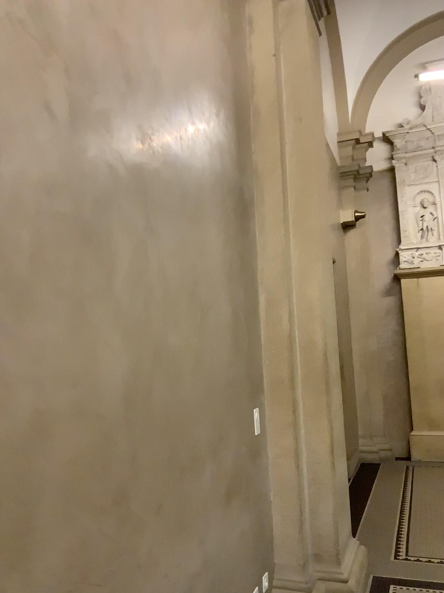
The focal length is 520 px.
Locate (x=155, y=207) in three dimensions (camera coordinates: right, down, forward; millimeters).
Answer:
(-256, -341, 2000)

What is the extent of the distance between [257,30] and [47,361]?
2.83 m

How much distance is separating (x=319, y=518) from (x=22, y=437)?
8.27 feet

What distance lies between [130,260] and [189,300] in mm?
490

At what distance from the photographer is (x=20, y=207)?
130 cm

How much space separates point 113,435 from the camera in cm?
160

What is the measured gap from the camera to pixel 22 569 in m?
1.20

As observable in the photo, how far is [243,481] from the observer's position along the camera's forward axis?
2.74 metres

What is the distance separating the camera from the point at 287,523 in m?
3.08

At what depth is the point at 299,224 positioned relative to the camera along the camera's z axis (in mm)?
3350

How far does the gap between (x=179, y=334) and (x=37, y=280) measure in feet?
2.83

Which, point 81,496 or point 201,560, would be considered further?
point 201,560

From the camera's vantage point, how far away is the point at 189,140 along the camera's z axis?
238cm

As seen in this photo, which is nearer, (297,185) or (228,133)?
(228,133)

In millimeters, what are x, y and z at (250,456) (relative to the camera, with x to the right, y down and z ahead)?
(161, 901, 2927)

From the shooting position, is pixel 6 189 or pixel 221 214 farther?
pixel 221 214

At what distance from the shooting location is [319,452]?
3330 millimetres

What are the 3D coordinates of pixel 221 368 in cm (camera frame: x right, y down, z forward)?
(0, 35, 254)

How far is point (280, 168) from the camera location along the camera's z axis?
3316mm

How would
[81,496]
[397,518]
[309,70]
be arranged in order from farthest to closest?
[397,518], [309,70], [81,496]

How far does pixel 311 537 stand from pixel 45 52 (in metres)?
2.95

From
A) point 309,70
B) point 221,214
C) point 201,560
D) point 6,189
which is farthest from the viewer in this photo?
point 309,70

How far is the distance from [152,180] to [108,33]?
0.51 m
